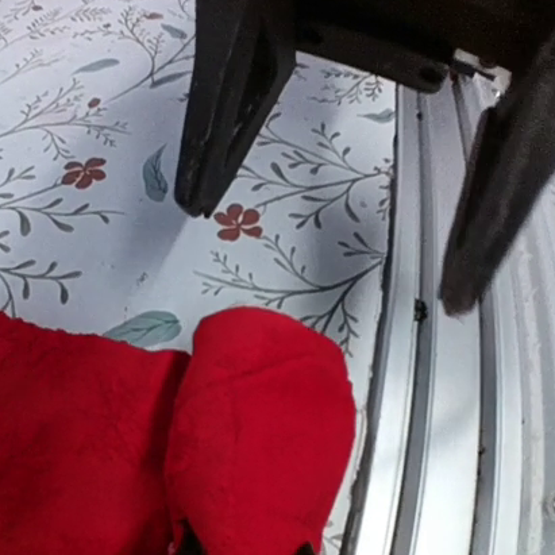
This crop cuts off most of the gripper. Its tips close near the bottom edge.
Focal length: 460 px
Q1. Could you work out how far sideways the hand has to go to line up with the red knit @ 262,430? Answer in a sentence.
A1. I need to move sideways to line up with the red knit @ 262,430, and the move is 0.3 cm to the right.

Q2. depth of the red knit @ 262,430
Answer in a sentence.
A2. From the lens, the red knit @ 262,430 is about 8.4 cm away.

Q3. What up/down adjustment of the end effector, in its own frame, centers it on the red knit @ 262,430? Answer in a sentence.
A3. The tool-frame vertical offset from the gripper line to the red knit @ 262,430 comes out to 3.1 cm up.

